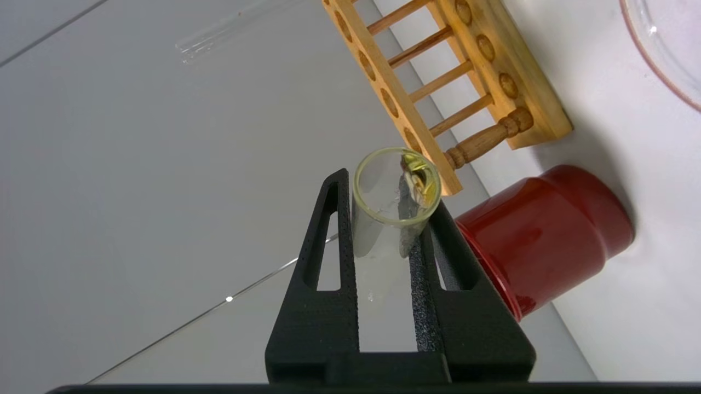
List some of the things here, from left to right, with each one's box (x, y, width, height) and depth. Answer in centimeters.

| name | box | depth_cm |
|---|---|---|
| wooden test tube rack | [322, 0, 250, 195] | 23.7 |
| red cup | [456, 165, 178, 156] | 21.9 |

